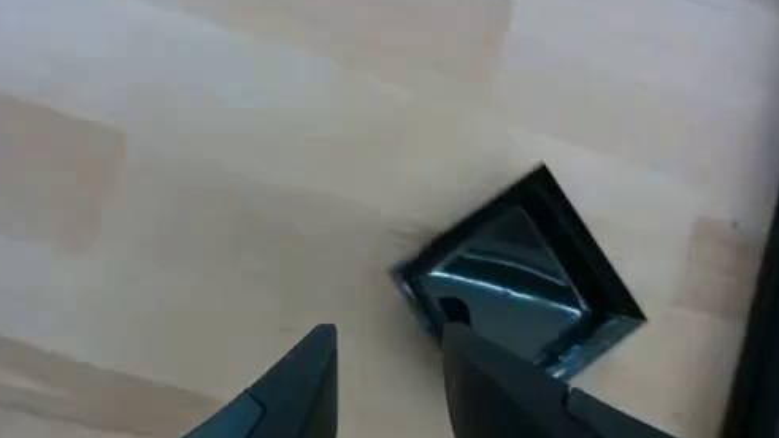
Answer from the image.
[request] Report the distance the small square glossy black plate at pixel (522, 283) lies ahead of the fingertips along the gripper's heading.
A: 3.9 cm
B: 6.1 cm
C: 9.7 cm
D: 15.5 cm
[reply] B
[request] Tell me if the tool tip is pointed at the small square glossy black plate with no more than 2 cm of miss.
A: Yes
B: No
[reply] B
